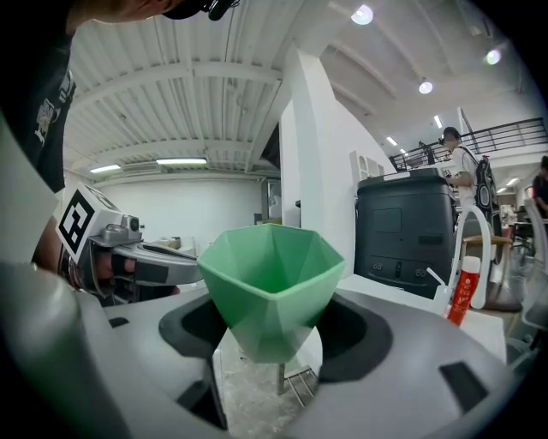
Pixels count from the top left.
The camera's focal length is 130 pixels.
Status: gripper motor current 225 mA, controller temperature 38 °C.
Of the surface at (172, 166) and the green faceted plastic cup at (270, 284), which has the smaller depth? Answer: the green faceted plastic cup at (270, 284)
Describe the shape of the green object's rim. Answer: The rim is an angular polygon with straight sides.
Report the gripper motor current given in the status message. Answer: The gripper motor current is 225 mA.
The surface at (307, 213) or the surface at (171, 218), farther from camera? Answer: the surface at (171, 218)
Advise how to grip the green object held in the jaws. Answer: Grip it gently on opposite sides and keep it upright so its angled walls don't slip.
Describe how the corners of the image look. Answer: Dark, with fisheye vignetting
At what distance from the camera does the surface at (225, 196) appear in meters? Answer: about 3.79 meters
